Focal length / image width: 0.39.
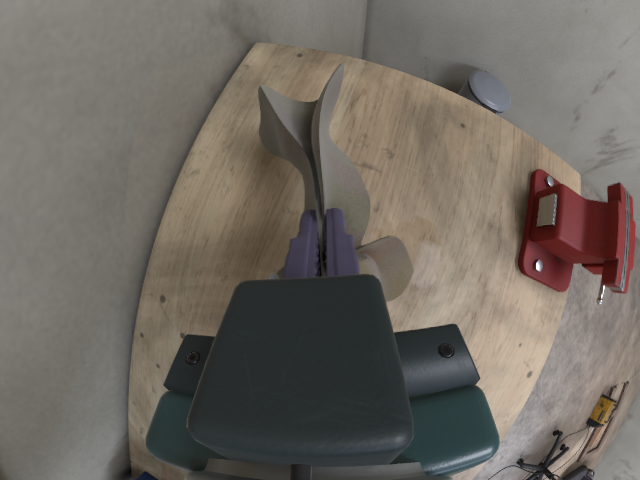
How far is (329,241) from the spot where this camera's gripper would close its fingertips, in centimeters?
4.4

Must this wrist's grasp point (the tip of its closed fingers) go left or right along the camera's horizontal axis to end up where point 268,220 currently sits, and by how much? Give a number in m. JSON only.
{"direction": "left", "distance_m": 0.065}

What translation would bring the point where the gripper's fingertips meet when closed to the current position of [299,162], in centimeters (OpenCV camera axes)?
(-1.7, -4.4, 1.1)

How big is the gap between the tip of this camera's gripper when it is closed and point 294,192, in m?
0.144

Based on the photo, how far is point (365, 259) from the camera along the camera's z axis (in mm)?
150

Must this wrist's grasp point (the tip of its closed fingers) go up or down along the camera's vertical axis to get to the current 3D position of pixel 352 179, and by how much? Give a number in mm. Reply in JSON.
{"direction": "up", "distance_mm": 33}

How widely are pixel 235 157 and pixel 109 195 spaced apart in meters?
0.172

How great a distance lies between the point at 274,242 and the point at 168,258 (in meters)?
0.160

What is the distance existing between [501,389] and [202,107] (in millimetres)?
618

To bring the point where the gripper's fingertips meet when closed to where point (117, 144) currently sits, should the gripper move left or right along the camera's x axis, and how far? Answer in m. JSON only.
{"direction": "left", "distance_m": 0.221}

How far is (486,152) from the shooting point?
28.9cm

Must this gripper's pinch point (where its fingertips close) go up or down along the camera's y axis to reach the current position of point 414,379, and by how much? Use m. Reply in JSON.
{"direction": "down", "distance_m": 0.045}

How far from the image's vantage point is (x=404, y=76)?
1.005 ft

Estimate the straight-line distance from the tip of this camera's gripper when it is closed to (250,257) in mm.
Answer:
161

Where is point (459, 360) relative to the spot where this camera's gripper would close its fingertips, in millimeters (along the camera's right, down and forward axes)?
(32, 43, -118)

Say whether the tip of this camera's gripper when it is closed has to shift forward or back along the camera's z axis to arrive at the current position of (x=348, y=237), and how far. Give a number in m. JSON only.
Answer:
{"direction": "back", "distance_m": 0.041}

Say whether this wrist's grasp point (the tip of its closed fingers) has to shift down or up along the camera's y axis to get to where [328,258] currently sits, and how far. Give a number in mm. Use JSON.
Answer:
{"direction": "down", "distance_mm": 22}

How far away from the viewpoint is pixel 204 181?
1.022 feet

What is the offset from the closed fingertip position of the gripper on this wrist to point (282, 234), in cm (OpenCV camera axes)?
(-4.7, 0.7, 13.0)

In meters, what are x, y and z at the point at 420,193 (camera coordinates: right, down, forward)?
(0.126, -0.058, 0.291)
